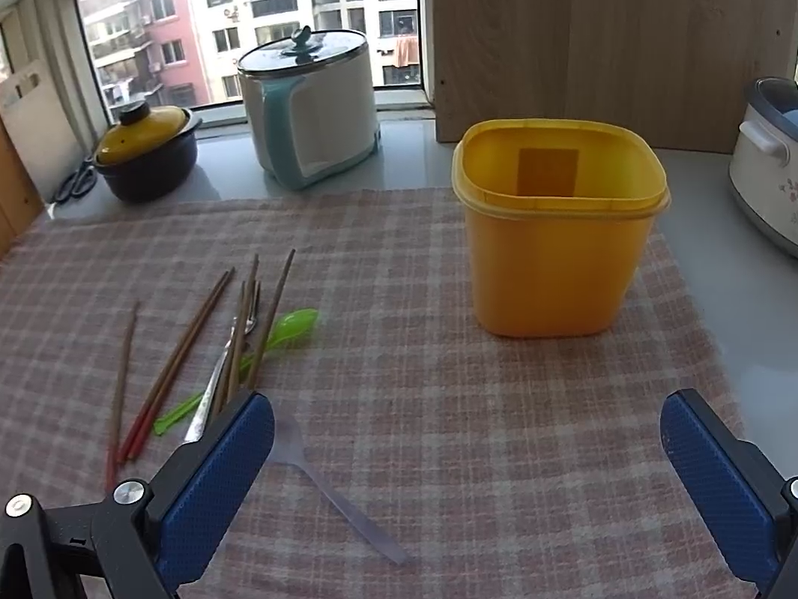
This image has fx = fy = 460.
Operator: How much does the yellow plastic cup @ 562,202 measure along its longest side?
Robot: 17.1 cm
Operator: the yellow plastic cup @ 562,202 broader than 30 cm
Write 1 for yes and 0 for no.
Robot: 0
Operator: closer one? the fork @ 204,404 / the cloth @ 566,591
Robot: the cloth
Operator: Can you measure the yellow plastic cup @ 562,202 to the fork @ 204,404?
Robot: 30.0 cm
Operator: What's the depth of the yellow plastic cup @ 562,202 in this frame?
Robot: 26.6 cm
